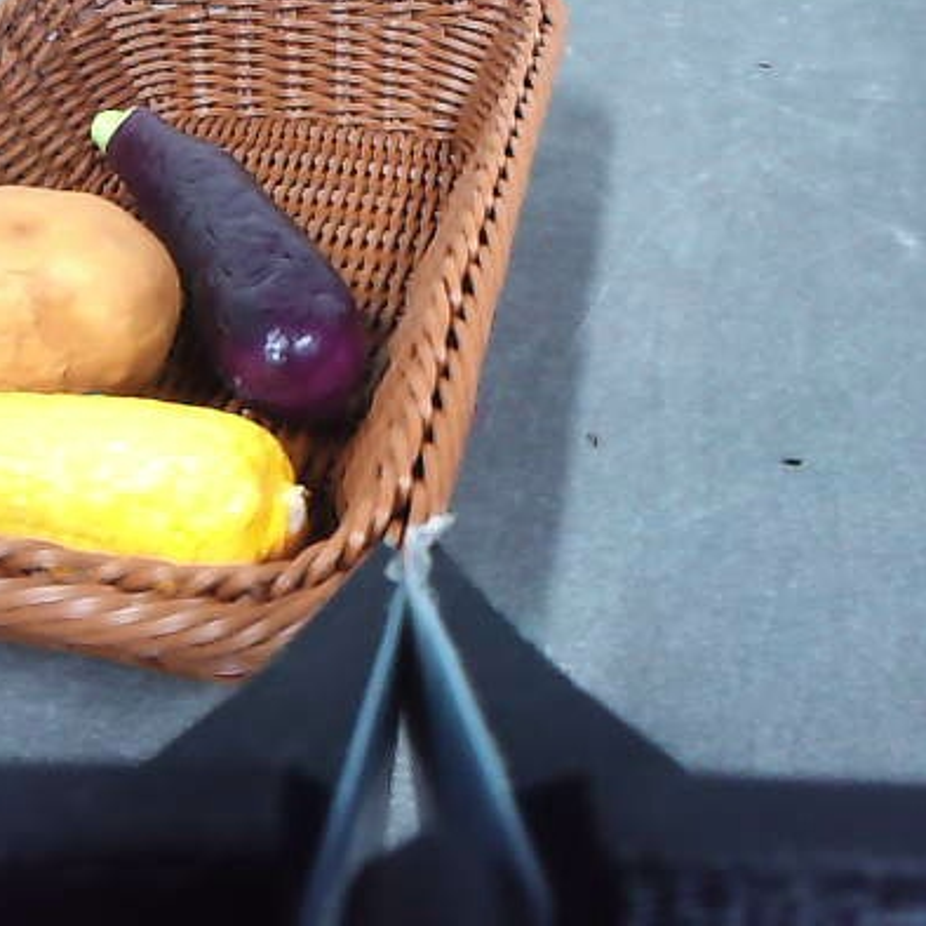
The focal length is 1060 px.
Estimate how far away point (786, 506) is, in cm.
27.4
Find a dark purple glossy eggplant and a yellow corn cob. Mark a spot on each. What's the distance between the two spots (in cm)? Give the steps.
Dark purple glossy eggplant: pixel (273, 309), depth ≈ 25.3 cm
Yellow corn cob: pixel (76, 468), depth ≈ 21.5 cm
Difference in the image plane ≈ 4.9 cm
Depth difference = 25.3 - 21.5 = 3.8 cm
Total distance = √(difference in the image plane² + depth difference²) = √(4.9² + 3.8²) = 6.2 cm
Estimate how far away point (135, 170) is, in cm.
32.5
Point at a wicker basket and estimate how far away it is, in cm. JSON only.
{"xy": [379, 90], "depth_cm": 39.8}
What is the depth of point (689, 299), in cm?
34.0
